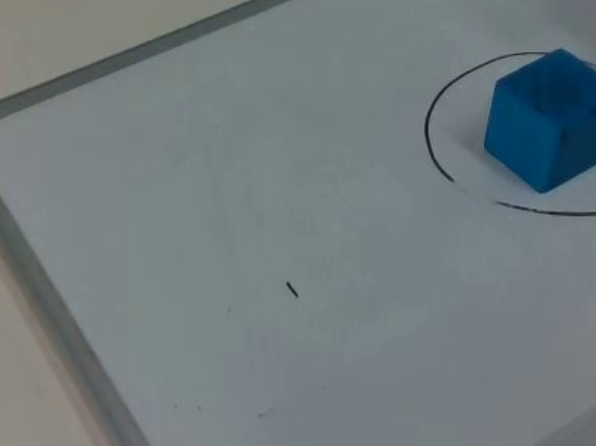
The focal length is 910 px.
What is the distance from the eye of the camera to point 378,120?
0.578 m

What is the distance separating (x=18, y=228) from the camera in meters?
0.522

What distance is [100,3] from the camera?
2.231ft

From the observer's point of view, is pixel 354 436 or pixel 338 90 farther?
pixel 338 90

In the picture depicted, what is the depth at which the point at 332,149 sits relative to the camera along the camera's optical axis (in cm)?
56.1

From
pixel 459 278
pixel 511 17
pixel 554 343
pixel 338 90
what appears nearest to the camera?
pixel 554 343

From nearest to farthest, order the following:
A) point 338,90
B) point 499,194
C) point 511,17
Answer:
point 499,194, point 338,90, point 511,17

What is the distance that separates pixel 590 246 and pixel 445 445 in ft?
0.490

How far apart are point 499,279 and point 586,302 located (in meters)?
0.044

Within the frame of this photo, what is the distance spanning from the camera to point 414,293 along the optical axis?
1.586 feet

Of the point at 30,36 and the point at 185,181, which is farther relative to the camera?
the point at 30,36

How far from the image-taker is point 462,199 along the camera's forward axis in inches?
20.84

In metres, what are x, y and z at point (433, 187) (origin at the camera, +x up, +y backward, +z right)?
(0.021, -0.537, 0.078)

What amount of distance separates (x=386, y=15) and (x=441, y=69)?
0.228 ft

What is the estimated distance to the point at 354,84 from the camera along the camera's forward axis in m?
0.603

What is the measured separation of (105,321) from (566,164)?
26.6 cm

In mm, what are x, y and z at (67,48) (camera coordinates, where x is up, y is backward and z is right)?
(122, -643, -161)

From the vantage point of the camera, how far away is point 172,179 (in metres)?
0.547

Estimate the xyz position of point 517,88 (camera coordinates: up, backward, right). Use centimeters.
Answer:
(7.2, -51.0, 11.9)

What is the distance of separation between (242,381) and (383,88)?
9.36 inches

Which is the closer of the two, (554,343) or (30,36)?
(554,343)

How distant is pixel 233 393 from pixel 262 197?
13.5 centimetres

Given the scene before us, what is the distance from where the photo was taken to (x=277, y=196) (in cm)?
53.5
